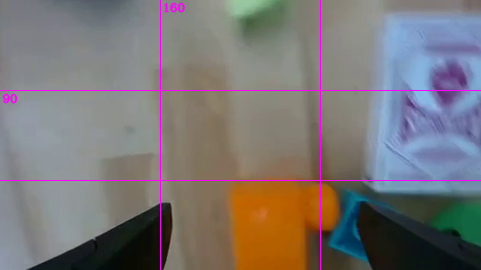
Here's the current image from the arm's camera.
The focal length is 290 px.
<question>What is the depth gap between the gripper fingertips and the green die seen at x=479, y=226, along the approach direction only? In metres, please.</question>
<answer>0.027</answer>
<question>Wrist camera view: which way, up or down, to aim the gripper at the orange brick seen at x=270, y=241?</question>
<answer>down</answer>
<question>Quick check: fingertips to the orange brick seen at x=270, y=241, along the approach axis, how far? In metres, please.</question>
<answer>0.030</answer>
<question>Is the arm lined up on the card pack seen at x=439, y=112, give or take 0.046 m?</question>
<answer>no</answer>
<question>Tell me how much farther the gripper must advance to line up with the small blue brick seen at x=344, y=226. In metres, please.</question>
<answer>0.040</answer>
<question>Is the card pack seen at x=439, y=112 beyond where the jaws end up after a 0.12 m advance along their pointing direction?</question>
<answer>no</answer>
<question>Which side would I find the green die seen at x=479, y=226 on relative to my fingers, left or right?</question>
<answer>right</answer>
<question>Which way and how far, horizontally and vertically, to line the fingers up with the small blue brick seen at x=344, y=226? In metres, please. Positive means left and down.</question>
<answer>(-0.047, 0.031)</answer>
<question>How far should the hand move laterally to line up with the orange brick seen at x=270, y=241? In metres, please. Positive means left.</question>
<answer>-0.005</answer>
